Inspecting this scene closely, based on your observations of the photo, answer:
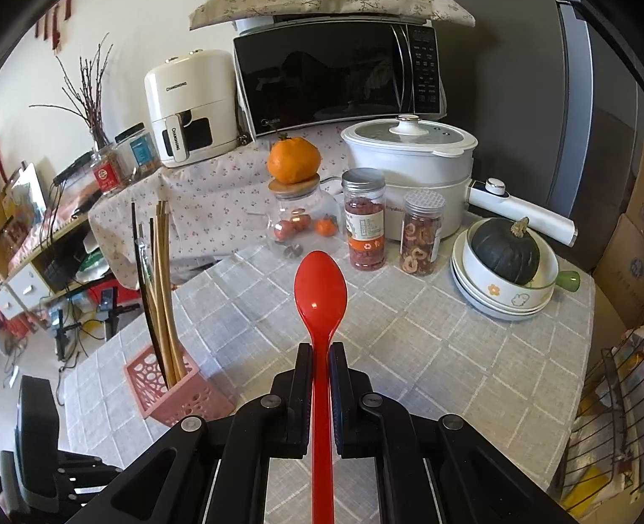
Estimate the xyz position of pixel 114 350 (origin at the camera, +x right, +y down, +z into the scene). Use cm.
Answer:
(-37.6, 14.9, 33.5)

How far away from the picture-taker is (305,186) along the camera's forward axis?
38.0cm

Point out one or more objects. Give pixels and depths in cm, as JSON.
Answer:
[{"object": "microwave", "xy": [338, 72], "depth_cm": 45.2}, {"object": "white cooker", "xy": [409, 157], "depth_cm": 32.2}, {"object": "squash", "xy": [506, 251], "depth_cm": 25.4}]

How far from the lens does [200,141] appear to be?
0.530 meters

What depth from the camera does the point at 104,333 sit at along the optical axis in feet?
2.119

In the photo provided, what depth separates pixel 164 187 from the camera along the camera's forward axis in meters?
0.568

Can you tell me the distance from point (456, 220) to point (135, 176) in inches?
30.69

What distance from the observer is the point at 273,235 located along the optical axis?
500mm

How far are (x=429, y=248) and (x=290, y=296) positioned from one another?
0.706 ft

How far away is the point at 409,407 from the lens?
0.769 ft

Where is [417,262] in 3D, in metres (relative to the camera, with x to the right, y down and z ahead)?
(0.141, -0.002, 0.365)

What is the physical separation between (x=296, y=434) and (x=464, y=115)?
0.852m

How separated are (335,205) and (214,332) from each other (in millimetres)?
280

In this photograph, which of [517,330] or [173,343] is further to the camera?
[517,330]

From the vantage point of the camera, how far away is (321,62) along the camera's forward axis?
0.429m

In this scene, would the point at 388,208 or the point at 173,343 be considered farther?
the point at 388,208

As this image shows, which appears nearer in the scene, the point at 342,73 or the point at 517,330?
the point at 517,330

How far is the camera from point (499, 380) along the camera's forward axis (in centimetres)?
23.0
